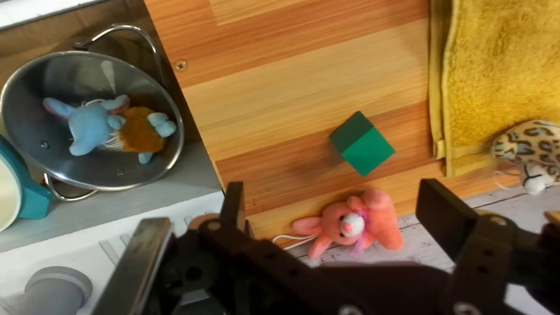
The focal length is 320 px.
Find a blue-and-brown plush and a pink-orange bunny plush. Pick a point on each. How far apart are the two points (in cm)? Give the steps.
Blue-and-brown plush: pixel (89, 124), depth ≈ 28.1 cm
Pink-orange bunny plush: pixel (384, 223), depth ≈ 26.5 cm
Offset in the image plane ≈ 26.6 cm
Depth offset = 28.1 − 26.5 = 1.6 cm
Straight-line distance = √(offset in the image plane² + depth offset²) = √(26.6² + 1.6²) = 26.6 cm
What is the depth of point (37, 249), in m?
0.260
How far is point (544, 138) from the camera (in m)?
0.212
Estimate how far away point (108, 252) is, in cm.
27.0
